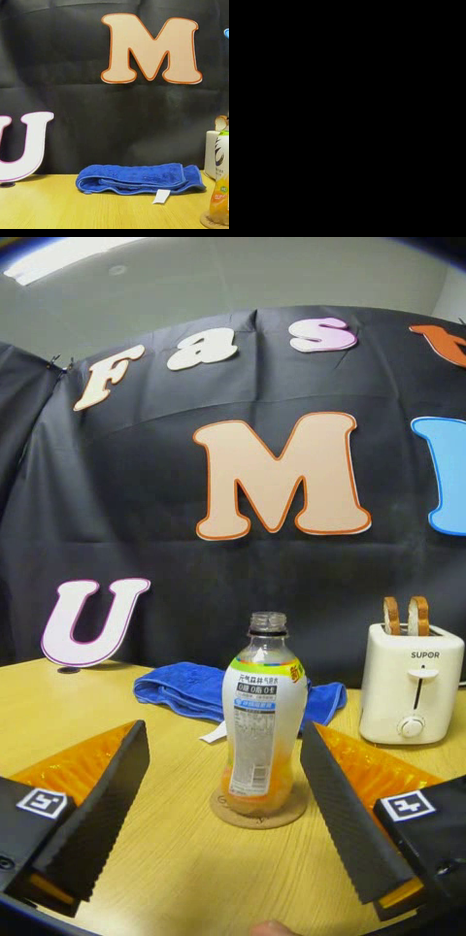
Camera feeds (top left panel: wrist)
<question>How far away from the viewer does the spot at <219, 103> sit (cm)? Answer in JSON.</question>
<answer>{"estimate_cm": 69.8}</answer>
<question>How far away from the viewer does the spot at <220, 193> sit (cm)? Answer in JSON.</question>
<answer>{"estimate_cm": 25.0}</answer>
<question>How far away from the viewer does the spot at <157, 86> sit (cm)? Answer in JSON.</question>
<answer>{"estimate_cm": 70.4}</answer>
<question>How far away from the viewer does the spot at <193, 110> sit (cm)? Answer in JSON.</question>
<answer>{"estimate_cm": 69.5}</answer>
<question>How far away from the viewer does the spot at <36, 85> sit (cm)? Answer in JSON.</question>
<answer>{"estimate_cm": 73.3}</answer>
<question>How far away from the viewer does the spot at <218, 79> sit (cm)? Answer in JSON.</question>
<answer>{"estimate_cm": 70.8}</answer>
